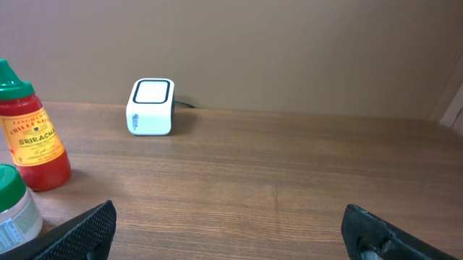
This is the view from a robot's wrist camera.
To place the white scanner near <150, 105> at the bottle near <39, 154>, which direction across the image would it travel, left or right?
Left.

Looking from the jar near <22, 220> in the image, is the white scanner near <150, 105> up or down?
Up.

Moving the white scanner near <150, 105> toward the jar near <22, 220>: is that a move to the left or to the right in this view?
Left.

